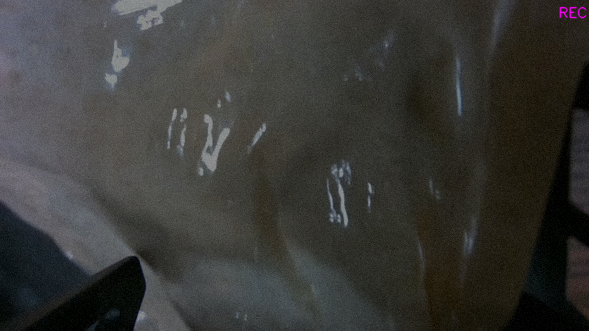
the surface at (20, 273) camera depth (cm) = 13.7
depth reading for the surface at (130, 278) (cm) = 8.7
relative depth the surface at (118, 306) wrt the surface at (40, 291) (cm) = -5.9
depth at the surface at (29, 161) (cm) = 11.4
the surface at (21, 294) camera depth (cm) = 14.3
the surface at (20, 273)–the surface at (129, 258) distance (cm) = 9.4
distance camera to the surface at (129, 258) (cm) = 8.8
